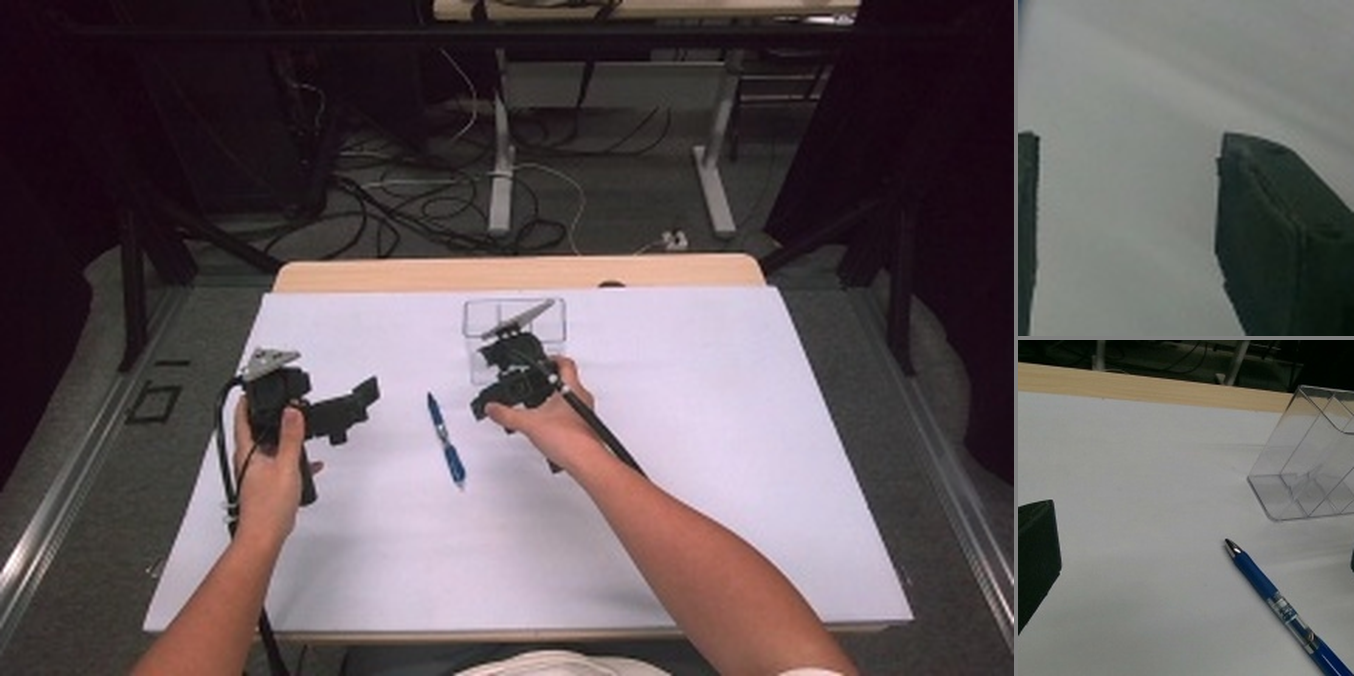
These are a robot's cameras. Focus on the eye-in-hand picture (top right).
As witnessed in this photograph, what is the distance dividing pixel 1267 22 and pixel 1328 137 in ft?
0.107

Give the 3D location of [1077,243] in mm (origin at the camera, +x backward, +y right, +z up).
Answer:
(-162, -27, -19)

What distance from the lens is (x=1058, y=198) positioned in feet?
0.542

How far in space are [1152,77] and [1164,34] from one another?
12mm

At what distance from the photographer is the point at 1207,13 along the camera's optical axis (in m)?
0.171

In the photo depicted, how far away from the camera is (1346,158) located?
0.161 m

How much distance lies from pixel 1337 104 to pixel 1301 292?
9.6 centimetres

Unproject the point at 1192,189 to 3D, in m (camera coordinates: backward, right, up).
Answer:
(-0.162, 0.001, -0.005)

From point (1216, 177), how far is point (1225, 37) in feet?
0.118

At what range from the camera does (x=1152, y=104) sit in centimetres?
16.8

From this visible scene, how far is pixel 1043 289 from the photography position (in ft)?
0.527

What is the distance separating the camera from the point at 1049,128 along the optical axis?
16.9 cm

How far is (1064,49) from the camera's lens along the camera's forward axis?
17.3 cm

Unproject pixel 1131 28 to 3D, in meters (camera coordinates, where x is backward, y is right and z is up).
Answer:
(-0.172, -0.015, 0.037)

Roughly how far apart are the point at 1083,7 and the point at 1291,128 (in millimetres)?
63

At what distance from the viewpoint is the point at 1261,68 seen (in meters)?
0.167

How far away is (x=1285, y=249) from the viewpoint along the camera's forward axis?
7.7 centimetres
